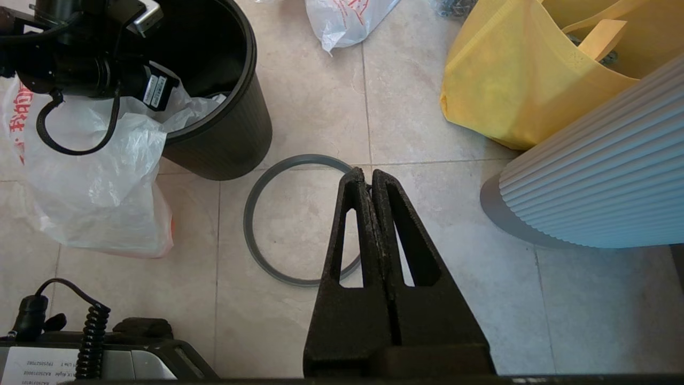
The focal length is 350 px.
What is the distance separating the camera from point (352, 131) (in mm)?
683

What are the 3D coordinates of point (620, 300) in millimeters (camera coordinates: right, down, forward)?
(512, 197, 629)

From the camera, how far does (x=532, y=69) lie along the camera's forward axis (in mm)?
467

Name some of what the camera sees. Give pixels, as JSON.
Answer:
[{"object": "grey hoop", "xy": [267, 240]}]

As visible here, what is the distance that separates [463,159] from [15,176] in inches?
34.87

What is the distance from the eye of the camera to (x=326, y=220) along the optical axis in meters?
0.653

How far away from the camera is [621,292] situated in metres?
0.632

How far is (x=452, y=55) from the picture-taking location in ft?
2.073

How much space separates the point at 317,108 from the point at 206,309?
1.424 ft

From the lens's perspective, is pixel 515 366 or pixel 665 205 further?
pixel 515 366

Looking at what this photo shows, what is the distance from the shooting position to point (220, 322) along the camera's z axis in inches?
23.98

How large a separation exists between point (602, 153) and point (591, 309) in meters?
0.404

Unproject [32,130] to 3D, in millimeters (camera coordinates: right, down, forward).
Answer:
(-399, -82, 428)

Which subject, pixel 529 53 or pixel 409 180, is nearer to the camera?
pixel 529 53

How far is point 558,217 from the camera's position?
49.6 cm

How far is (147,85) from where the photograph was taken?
0.400m

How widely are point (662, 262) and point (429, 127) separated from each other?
1.677ft
